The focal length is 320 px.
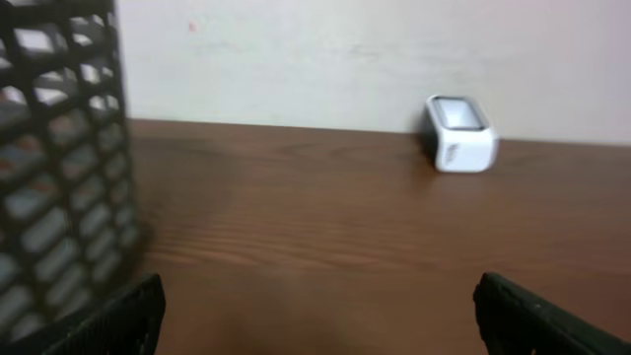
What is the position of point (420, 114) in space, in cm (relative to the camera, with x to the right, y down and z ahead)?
(19.7, -12.2, 61.6)

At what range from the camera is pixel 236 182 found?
0.44 metres

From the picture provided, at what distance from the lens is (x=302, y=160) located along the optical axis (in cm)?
50.5

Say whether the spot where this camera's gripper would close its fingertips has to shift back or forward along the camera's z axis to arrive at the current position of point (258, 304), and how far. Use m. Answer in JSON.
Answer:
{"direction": "forward", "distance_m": 0.187}

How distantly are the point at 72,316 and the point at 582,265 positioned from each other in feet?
1.46

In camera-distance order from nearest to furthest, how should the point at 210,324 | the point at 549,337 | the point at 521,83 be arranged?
the point at 549,337
the point at 210,324
the point at 521,83

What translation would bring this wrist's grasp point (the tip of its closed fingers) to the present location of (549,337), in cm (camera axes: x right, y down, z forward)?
(4.7, -0.2, -3.2)

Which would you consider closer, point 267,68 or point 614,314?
point 614,314

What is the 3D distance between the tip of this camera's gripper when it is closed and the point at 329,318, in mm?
200

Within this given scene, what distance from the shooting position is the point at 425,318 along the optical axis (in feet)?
0.92

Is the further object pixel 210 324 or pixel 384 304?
pixel 384 304

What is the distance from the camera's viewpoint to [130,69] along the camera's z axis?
0.56 meters

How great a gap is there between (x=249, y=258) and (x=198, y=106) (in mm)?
382

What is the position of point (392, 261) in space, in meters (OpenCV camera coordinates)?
(0.078, 0.087, 0.334)

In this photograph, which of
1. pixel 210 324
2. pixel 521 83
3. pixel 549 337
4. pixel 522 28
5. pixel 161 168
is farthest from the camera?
pixel 521 83

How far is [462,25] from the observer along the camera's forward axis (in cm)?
53.3

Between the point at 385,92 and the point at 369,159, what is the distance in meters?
0.15

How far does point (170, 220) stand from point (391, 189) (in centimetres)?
28.7

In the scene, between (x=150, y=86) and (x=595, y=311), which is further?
(x=150, y=86)

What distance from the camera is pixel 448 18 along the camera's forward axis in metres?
0.53

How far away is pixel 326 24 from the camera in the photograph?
52.8 cm

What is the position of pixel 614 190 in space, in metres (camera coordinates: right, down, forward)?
(0.455, 0.020, 0.486)

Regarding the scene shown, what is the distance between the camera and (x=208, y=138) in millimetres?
551

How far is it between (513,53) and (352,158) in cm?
34.6

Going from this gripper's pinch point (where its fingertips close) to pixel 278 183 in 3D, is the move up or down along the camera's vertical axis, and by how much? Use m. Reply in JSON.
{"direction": "up", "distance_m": 0.026}

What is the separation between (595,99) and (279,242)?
0.67m

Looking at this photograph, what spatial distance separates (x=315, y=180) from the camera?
1.496 ft
